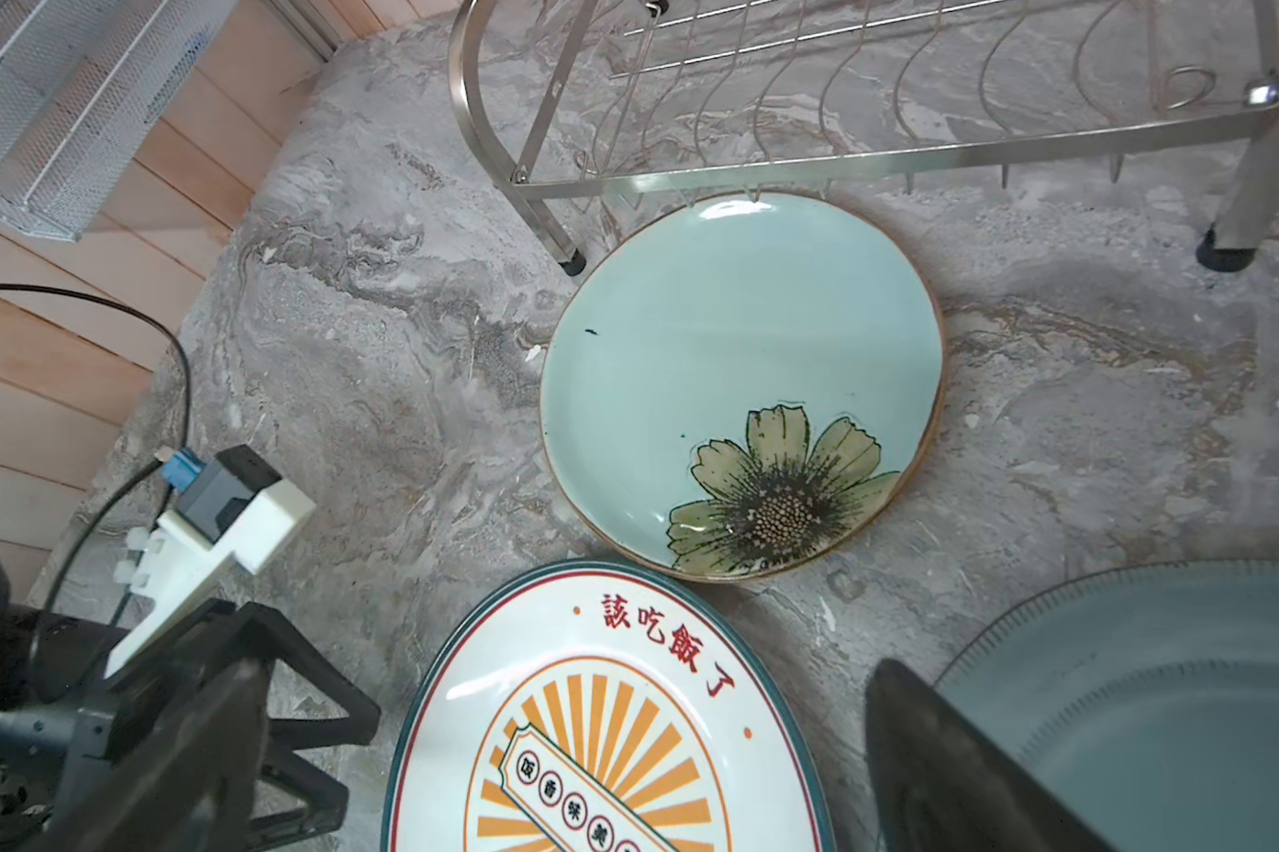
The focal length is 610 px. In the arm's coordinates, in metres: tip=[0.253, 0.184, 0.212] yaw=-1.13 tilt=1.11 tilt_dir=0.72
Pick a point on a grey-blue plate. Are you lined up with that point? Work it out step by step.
Grey-blue plate: at (1243, 709)
Where the gripper would land if lowered straight down: (822, 750)
Gap right in the picture ≈ 0.127 m
Gap up in the picture ≈ 0.009 m
Picture right, in the arm's axes = (cos(yaw), sin(yaw)) = (cos(-1.13), sin(-1.13)) = (0.427, -0.904)
Picture up, in the arm's axes = (-sin(yaw), cos(yaw)) = (0.904, 0.427)
Move = gap right × picture right + gap up × picture up = 0.127 × (0.427, -0.904) + 0.009 × (0.904, 0.427) = (0.062, -0.111) m
Target = tip + move = (0.253, 0.184) + (0.062, -0.111) = (0.315, 0.073) m
Length of the move = √(0.062² + (-0.111)²) = 0.127 m
Lined up (within 0.02 m)? 0.127 ≥ 0.02, so no
